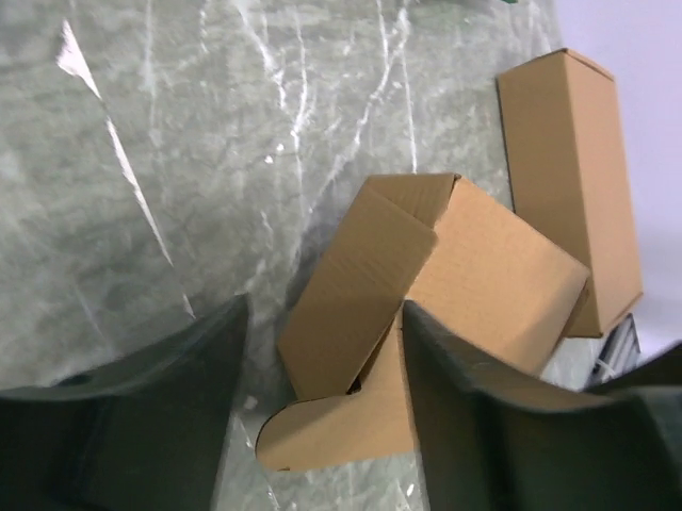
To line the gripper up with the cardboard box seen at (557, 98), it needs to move 0.20 m to the right.
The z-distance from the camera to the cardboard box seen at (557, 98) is 0.37 m.
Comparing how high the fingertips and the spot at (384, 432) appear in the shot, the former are higher.
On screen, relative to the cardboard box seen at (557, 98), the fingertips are lower.
